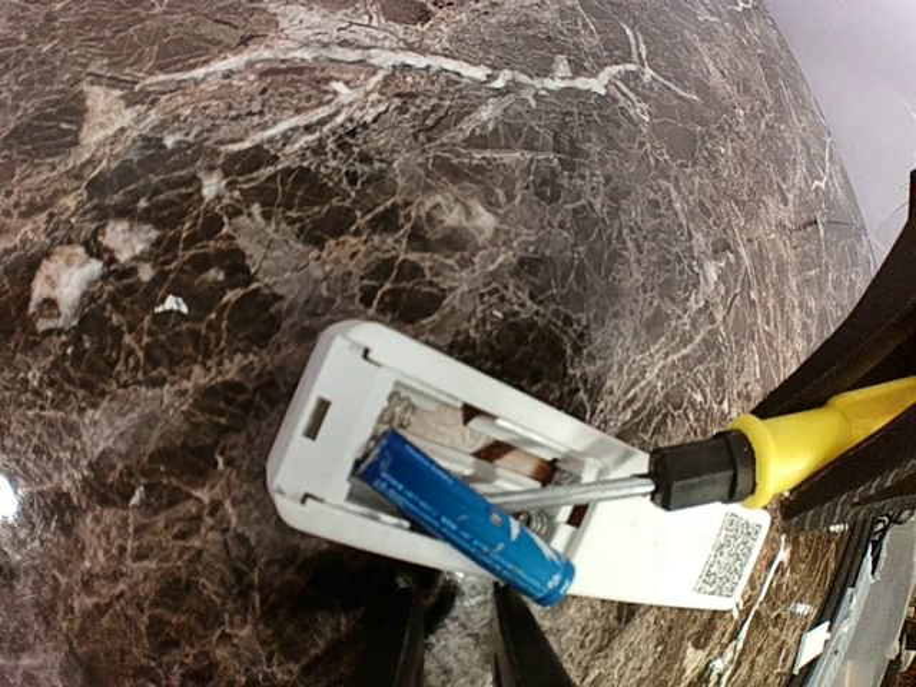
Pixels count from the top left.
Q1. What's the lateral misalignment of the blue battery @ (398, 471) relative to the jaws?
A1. 10 millimetres left

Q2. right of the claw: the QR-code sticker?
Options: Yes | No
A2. Yes

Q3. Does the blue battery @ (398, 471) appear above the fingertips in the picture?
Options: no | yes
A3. yes

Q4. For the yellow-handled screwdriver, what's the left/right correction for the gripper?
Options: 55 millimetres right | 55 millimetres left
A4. 55 millimetres right

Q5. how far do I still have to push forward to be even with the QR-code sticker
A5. 19 millimetres

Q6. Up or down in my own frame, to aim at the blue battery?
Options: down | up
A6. up

